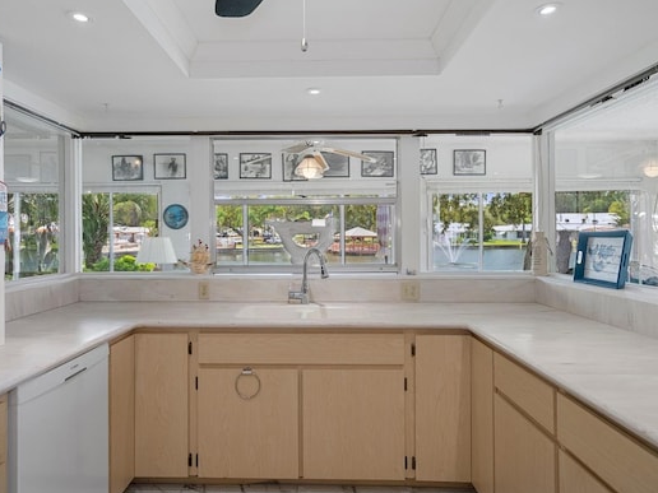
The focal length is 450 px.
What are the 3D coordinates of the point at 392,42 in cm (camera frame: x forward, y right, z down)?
(212, 30, -97)

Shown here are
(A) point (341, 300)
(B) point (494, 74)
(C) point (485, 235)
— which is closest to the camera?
(B) point (494, 74)

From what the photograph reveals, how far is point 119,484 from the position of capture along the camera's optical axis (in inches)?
79.8

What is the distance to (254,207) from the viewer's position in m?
3.08

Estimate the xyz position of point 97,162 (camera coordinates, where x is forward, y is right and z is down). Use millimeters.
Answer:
(3210, -1711, -622)

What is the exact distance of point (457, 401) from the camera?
2202mm

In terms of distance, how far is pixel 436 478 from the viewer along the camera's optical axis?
2207 mm

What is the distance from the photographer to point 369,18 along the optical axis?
1.93 meters

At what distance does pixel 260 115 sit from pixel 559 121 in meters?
1.76

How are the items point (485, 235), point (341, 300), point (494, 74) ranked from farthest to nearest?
1. point (485, 235)
2. point (341, 300)
3. point (494, 74)

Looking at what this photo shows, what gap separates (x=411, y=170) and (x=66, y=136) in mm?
2233

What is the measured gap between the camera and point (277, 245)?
3.07 meters

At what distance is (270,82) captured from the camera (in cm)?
219

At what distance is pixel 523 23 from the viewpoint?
5.38 ft

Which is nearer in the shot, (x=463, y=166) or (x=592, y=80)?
(x=592, y=80)

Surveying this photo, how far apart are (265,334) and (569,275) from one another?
1782 mm

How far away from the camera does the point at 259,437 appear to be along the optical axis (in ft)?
7.22

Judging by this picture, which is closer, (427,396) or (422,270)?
(427,396)

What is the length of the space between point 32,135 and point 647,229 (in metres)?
3.25

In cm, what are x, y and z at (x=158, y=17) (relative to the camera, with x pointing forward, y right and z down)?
(172, -67, -91)

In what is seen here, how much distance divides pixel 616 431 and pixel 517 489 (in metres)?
0.74

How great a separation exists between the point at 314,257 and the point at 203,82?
1300mm

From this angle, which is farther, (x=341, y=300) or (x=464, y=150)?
(x=464, y=150)
